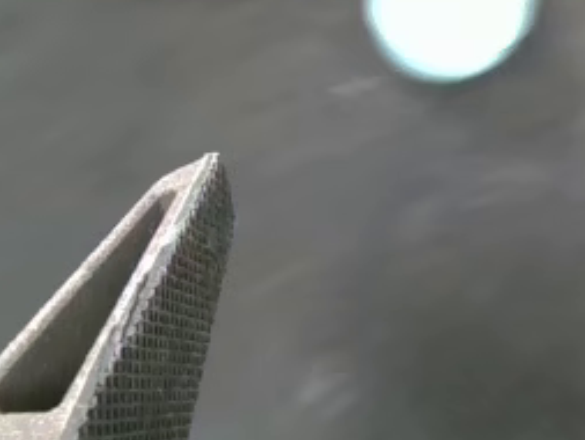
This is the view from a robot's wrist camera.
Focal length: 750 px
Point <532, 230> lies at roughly 32 centimeters from the camera.
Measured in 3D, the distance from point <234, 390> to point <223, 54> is 17 centimeters.
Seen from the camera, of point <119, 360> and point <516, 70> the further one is point <516, 70>.
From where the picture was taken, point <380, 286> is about 31 centimeters away.
